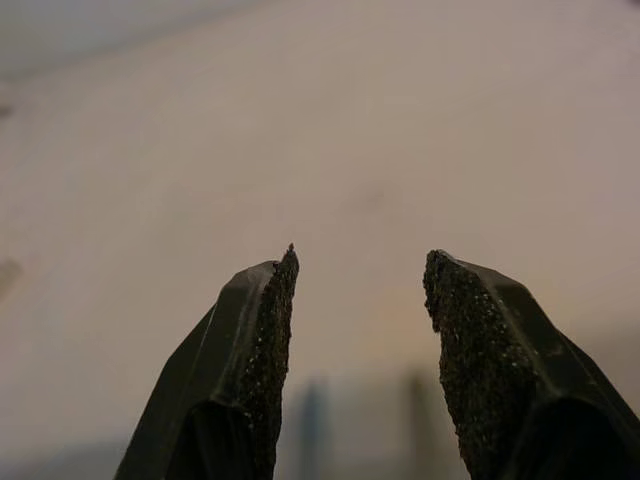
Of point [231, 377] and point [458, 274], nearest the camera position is point [231, 377].
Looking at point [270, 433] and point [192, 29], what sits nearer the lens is point [270, 433].
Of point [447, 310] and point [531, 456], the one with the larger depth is point [447, 310].
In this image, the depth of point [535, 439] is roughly 6 centimeters.
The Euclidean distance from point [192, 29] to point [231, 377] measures 89 centimeters.
